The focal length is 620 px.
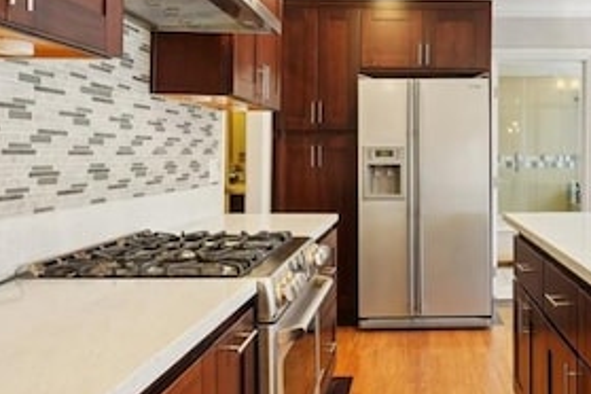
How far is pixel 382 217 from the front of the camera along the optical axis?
4.18 m

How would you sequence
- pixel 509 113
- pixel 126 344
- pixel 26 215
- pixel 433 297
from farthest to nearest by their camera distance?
pixel 509 113, pixel 433 297, pixel 26 215, pixel 126 344

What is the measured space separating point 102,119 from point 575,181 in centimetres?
486

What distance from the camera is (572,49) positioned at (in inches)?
186

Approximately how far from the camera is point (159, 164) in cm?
259

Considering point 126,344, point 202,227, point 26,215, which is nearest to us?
point 126,344

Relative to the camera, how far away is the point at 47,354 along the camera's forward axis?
998 mm

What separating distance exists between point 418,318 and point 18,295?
124 inches

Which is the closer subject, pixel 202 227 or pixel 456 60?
pixel 202 227

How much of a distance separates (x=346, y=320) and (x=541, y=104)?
3.18 m

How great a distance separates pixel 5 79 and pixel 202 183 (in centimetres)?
145

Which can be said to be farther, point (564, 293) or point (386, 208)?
point (386, 208)

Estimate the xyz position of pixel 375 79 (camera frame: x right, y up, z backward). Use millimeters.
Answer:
(580, 826, -4268)

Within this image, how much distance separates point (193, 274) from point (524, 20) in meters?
4.26

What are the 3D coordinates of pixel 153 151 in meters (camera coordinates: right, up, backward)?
(-0.51, 0.18, -2.51)

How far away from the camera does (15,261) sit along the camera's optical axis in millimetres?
1636

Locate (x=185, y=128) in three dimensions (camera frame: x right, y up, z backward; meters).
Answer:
(-0.45, 0.31, -2.85)

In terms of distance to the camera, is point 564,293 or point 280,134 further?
point 280,134

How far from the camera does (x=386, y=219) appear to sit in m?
4.17

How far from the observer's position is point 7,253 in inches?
63.2

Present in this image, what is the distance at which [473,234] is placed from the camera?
4.07 metres

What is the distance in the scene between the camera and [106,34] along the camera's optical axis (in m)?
1.37

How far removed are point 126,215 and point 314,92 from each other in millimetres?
2438
